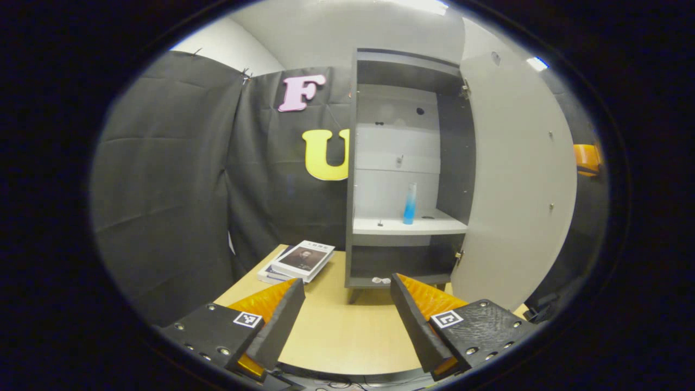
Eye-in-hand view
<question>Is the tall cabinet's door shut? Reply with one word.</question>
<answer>No</answer>
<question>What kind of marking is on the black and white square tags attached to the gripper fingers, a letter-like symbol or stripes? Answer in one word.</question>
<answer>Symbol</answer>
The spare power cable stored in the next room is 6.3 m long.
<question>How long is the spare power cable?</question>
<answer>The spare power cable is 6.3 m long.</answer>
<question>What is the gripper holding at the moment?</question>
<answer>Nothing, it's empty</answer>
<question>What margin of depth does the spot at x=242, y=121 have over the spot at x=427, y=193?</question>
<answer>Close to 2.1 inches.</answer>
